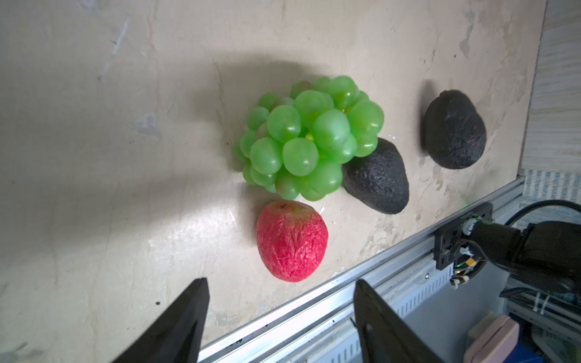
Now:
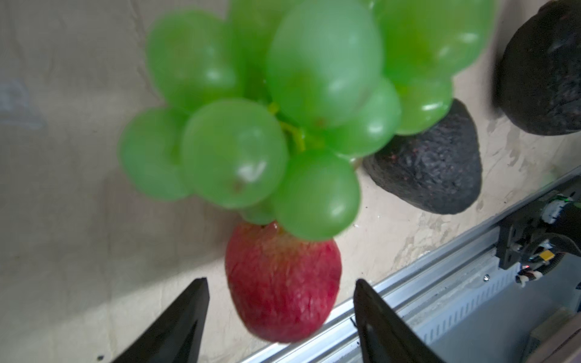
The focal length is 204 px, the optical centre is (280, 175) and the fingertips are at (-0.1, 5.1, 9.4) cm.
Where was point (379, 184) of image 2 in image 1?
[349, 191]
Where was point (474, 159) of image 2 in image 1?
[401, 176]
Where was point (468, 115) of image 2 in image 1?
[396, 151]
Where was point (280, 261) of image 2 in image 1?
[296, 223]
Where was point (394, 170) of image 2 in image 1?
[357, 180]
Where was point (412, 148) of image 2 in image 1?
[367, 167]
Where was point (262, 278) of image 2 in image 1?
[285, 234]
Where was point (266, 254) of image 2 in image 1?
[288, 219]
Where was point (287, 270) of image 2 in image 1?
[299, 230]
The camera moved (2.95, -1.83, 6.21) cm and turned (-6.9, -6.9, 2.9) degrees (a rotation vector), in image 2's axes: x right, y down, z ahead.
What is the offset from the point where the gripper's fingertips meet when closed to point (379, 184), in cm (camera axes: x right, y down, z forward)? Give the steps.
Same point in image 1: (349, 191)
Lens distortion: small
Corrected for the turn = (349, 191) rotated by (6.9, 6.9, -2.9) degrees = (378, 162)
Disparity in y = 162 - 184 = -22 px
Pixels from centre = 162 - 175 = -13 px
Depth = (focal length * move down - pixels from centre * move ahead) / disparity = (204 * (-1.83) - (-13) * 6.21) / (-22) = (-373.32 - (-80.73)) / (-22) = -292.59 / (-22) = 13.3 cm
Right of the camera = (x - centre x) * depth / focal length = (379 - 280) * 13.3 / 204 = 6.5 cm
Down from the camera = (y - centre y) * depth / focal length = (184 - 175) * 13.3 / 204 = 0.6 cm
From the fingertips = (right, down, depth) - fingertips = (6.5, 0.6, 13.3) - (-0.1, 5.1, 9.4) = (6.6, -4.5, 3.9) cm
Would the fingertips close on that exact spot? no
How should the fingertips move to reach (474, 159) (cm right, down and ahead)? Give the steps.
Same point in image 1: (401, 176)
Lens distortion: small
Corrected for the turn = (401, 176) rotated by (6.9, 6.9, -2.9) degrees = (438, 143)
Disparity in x = 438 - 474 = -36 px
Pixels from centre = 438 - 280 = 158 px
Depth = (focal length * move right - pixels from centre * move ahead) / disparity = (204 * 2.95 - 158 * 6.21) / (-36) = (601.8 - 981.18) / (-36) = -379.38 / (-36) = 10.5 cm
Right of the camera = (x - centre x) * depth / focal length = (474 - 280) * 10.5 / 204 = 10.0 cm
Down from the camera = (y - centre y) * depth / focal length = (159 - 175) * 10.5 / 204 = -0.8 cm
From the fingertips = (right, down, depth) - fingertips = (10.0, -0.8, 10.5) - (-0.1, 5.1, 9.4) = (10.1, -5.9, 1.1) cm
Would the fingertips close on that exact spot? no
